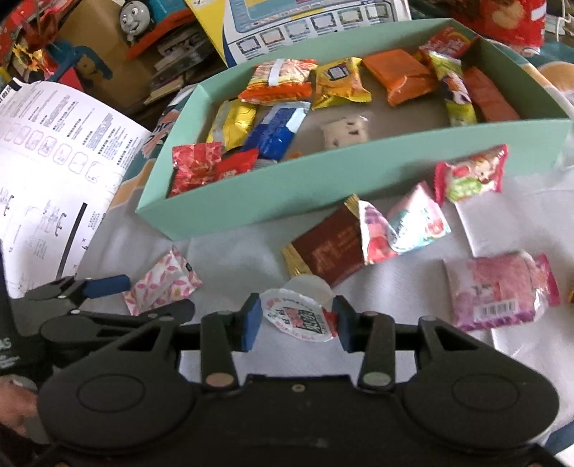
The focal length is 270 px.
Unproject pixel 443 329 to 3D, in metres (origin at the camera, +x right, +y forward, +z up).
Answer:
(0.048, 0.075, -0.030)

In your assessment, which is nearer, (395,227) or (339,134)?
(395,227)

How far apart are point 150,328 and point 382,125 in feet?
0.800

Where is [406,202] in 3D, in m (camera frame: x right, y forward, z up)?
(0.073, 0.168, 0.024)

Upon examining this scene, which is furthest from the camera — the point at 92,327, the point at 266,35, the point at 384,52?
the point at 266,35

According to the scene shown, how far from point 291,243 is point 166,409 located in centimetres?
15.9

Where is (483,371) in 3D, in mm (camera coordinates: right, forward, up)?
(47, 49, -34)

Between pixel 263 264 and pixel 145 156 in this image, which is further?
pixel 145 156

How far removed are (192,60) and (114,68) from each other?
0.911 feet

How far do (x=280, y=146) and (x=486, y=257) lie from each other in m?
0.205

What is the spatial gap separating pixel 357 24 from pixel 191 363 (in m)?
0.467

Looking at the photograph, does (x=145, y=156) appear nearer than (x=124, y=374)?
No

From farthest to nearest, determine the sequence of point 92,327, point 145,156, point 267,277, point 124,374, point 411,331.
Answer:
point 145,156
point 267,277
point 92,327
point 411,331
point 124,374

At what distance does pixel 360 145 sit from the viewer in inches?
5.99

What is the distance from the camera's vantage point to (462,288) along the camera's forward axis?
0.140 meters

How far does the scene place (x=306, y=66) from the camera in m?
0.284

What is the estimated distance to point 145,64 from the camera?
1.705 feet

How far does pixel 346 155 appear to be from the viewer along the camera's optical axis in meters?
0.158

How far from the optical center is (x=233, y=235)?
0.231 meters

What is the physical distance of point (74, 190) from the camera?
13.53 inches

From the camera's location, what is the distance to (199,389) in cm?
5.1

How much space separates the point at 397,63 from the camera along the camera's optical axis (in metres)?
0.241

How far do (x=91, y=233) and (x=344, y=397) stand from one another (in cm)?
48.5
